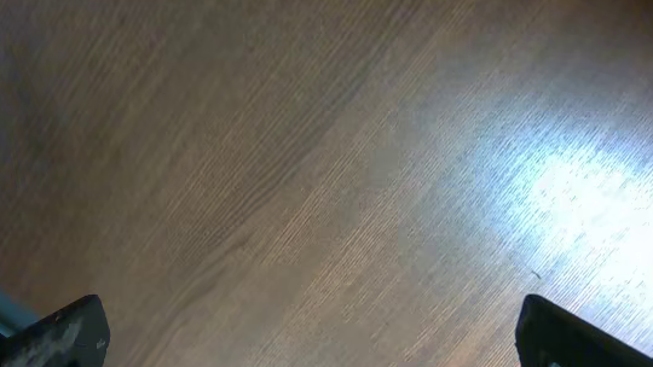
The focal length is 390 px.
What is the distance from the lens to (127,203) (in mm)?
328

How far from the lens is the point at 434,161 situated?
333 millimetres

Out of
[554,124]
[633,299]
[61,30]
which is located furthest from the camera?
[633,299]

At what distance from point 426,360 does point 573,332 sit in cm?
32.8

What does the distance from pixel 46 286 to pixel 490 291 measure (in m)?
0.395

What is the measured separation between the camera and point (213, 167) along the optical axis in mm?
326

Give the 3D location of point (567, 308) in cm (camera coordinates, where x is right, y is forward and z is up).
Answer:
(22.2, 36.7, -11.5)

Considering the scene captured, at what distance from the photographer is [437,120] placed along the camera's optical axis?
0.326 metres

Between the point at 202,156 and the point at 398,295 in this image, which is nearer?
the point at 202,156

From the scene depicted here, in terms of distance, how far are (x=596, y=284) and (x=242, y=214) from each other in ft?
1.070

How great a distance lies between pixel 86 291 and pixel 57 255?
4.0 centimetres

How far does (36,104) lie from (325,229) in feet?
0.849

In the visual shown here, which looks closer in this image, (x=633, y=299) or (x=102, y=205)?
(x=102, y=205)

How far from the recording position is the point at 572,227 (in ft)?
1.152

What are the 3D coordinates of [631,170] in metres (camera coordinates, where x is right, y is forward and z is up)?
(0.264, 0.342, 0.011)

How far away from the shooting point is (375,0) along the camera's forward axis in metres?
0.305

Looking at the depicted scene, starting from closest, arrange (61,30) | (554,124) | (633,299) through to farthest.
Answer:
(61,30) → (554,124) → (633,299)

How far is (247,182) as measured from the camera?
330 millimetres

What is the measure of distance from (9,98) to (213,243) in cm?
20.2

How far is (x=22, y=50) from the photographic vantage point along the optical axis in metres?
0.299

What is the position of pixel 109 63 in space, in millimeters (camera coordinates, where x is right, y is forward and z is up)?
(-174, 305, 96)

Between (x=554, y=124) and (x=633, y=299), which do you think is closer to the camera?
(x=554, y=124)

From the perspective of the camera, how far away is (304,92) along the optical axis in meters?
0.317
